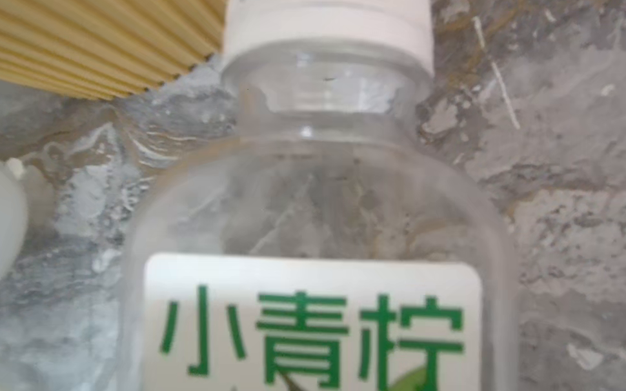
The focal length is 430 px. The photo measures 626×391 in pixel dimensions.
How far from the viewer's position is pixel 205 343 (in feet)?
0.209

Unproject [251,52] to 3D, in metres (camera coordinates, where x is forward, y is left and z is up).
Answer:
(0.072, 0.010, 0.022)

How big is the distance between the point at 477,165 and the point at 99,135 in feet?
0.331

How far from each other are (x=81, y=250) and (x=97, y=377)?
0.108ft

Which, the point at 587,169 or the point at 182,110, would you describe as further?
the point at 182,110

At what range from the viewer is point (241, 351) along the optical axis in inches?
2.48

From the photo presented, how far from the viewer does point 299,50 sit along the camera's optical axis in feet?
0.231

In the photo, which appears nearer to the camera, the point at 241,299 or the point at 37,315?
the point at 241,299

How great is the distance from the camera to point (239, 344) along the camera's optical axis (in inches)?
2.48

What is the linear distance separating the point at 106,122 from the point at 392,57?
87mm

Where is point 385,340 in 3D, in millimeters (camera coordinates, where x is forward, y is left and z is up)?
(62, -10, -20)

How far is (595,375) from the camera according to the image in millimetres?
93

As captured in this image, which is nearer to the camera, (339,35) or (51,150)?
(339,35)

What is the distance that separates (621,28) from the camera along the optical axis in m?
0.096

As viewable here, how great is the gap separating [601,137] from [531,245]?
28 mm

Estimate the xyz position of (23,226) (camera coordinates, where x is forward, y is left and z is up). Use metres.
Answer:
(0.111, 0.072, -0.007)

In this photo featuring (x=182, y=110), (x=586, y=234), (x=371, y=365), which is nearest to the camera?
(x=371, y=365)

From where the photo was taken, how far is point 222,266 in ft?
0.215

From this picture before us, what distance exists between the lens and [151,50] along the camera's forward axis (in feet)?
0.327

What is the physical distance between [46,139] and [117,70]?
0.041m

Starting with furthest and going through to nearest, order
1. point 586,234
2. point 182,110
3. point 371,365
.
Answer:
point 182,110
point 586,234
point 371,365

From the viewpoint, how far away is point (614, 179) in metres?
0.094

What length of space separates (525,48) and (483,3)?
1.4cm
